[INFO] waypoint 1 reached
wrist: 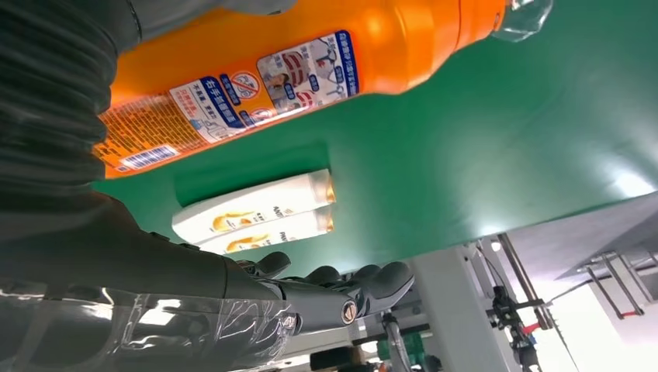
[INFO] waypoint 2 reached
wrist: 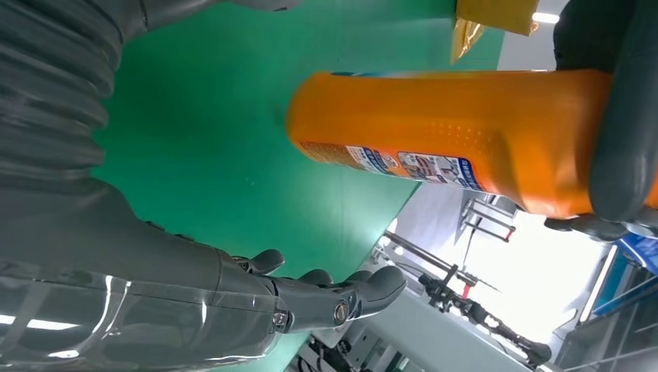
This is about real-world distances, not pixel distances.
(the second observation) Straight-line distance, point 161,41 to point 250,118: one hundred fourteen millimetres.
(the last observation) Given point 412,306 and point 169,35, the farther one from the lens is point 412,306.
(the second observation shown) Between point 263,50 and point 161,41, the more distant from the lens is point 263,50.
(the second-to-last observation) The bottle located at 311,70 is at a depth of one hundred eighty-three millimetres.
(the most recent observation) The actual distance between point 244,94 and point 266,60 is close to forty millimetres.
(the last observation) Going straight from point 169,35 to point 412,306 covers one thousand four hundred sixty-one millimetres.
